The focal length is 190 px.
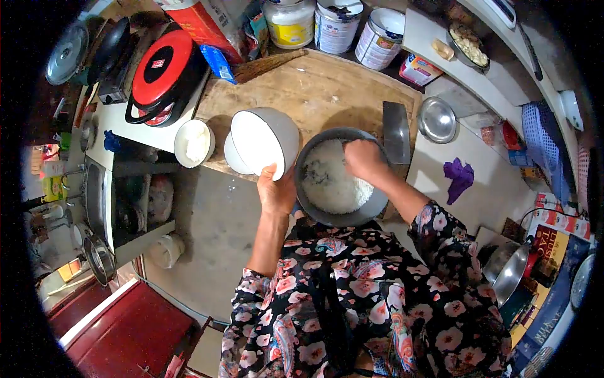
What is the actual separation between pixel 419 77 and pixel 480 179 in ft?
1.472

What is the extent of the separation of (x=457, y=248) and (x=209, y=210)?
54.83 inches

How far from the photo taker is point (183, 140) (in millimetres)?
478

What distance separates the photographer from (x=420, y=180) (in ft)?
1.824

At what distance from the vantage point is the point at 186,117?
0.518 meters

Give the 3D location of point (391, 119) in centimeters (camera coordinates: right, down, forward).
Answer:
(26.0, -22.9, 54.2)

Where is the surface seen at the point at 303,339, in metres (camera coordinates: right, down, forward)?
(-0.008, 0.170, 0.174)

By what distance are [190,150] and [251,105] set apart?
0.236 metres

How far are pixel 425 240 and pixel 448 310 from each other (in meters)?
0.167

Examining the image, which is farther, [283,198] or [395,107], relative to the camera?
[395,107]

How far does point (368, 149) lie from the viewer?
0.387 meters

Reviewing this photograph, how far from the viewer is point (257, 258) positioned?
0.336 meters

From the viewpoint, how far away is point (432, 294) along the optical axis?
164mm

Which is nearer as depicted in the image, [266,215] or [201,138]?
[266,215]

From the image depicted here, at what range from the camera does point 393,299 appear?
16.0cm

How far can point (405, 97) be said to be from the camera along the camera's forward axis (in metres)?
0.526

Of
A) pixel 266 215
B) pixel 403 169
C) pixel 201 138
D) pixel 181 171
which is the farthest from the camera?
pixel 181 171

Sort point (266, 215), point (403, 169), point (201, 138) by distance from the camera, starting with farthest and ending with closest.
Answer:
point (403, 169) > point (201, 138) > point (266, 215)

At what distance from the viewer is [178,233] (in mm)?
1237

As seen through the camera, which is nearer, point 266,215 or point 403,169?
point 266,215

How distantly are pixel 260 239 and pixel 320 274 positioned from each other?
5.39 inches

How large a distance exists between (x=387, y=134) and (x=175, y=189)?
1459 mm

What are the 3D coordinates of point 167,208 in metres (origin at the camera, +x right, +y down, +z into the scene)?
(-1.119, 0.133, 1.201)
